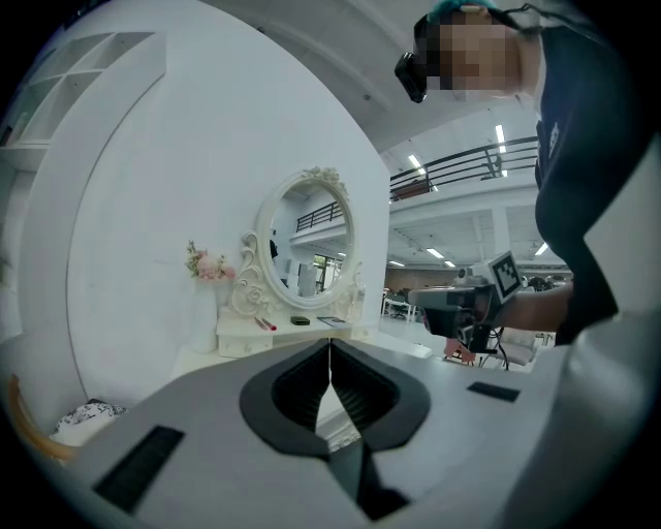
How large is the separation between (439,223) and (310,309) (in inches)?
134.83

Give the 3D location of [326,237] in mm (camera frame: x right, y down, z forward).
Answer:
(-11, -140, 817)

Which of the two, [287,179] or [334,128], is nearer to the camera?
[287,179]

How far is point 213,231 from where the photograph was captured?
47.7 centimetres

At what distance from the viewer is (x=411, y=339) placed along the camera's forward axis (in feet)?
10.996

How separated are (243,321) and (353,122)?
1.464 meters

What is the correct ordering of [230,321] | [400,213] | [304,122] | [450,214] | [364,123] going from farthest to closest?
[364,123] → [400,213] → [450,214] → [304,122] → [230,321]

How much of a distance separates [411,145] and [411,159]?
56.6cm

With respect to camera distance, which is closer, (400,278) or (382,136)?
(382,136)

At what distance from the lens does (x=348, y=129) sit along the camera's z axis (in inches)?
35.67

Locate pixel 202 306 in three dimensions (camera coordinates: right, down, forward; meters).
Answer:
(-0.386, 0.131, 0.394)

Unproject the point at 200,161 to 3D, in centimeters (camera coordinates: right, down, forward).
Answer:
(-48.6, -38.8, 43.0)

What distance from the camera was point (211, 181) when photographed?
1.516ft

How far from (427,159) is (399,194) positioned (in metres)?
2.177

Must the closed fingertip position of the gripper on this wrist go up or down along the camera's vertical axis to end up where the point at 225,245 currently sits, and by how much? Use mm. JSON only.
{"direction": "up", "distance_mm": 119}

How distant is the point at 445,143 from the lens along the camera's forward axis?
120.76 inches

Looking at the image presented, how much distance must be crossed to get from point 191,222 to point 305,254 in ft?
1.602

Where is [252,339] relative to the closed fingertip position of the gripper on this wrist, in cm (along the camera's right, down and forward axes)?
(-24.8, 18.5, 32.5)

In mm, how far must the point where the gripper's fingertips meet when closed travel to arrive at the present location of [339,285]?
694

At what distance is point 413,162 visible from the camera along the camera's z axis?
4.198 meters

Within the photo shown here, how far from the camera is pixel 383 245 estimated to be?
109.4cm

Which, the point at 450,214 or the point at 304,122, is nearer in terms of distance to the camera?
the point at 304,122

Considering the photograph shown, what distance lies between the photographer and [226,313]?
488 millimetres

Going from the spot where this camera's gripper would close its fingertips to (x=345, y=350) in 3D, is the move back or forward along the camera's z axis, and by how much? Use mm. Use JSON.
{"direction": "back", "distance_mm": 18}

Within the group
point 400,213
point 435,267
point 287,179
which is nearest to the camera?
point 287,179

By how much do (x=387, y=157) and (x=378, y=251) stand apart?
195.33 inches

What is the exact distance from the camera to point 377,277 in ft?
3.366
